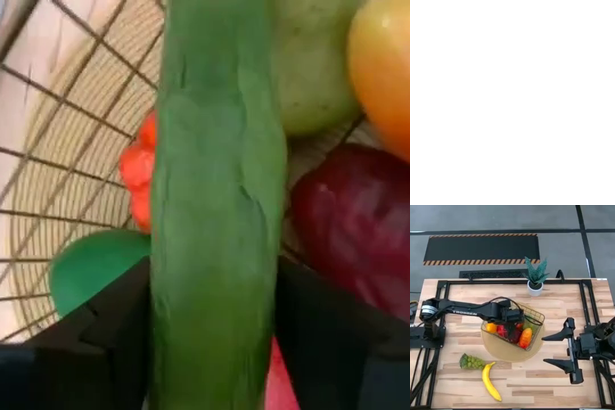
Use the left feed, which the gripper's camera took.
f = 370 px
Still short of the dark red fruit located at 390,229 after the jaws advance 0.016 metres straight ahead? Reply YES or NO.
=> YES
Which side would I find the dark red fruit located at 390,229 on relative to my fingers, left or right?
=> right
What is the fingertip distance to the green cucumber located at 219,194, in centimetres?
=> 4.0 centimetres
